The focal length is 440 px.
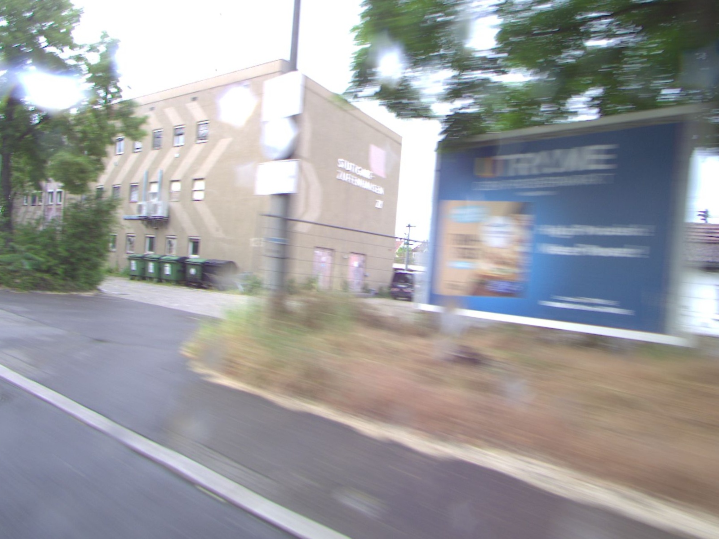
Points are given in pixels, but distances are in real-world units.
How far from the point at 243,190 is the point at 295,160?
16354 mm

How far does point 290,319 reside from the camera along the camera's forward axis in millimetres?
6567

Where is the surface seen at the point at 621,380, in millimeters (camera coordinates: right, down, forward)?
(2763, 1123, 4588)

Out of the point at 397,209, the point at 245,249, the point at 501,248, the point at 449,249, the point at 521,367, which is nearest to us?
the point at 521,367

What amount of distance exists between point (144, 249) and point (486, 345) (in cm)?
2511

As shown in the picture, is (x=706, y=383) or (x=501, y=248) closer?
(x=706, y=383)

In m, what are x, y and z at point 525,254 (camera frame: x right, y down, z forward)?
(2.47, -0.22, 6.58)

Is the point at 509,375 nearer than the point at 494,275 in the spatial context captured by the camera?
Yes

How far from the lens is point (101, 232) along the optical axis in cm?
1459

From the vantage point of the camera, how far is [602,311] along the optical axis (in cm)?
584

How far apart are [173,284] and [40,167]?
30.3 ft

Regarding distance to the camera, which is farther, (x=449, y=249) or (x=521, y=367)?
(x=449, y=249)

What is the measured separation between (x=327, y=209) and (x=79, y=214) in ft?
42.8

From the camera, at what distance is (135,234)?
90.3 ft

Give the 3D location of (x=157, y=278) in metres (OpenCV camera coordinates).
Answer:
(-10.44, 0.44, 23.15)

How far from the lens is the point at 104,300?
494 inches

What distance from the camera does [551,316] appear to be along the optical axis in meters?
6.27

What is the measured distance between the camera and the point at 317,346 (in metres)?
5.65

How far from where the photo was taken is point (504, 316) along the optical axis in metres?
6.72

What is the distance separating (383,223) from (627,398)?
2563 cm

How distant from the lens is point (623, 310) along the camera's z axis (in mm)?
5699

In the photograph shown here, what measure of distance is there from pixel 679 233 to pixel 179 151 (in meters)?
25.0

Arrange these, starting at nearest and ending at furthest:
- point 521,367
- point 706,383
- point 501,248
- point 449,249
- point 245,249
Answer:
point 706,383 → point 521,367 → point 501,248 → point 449,249 → point 245,249
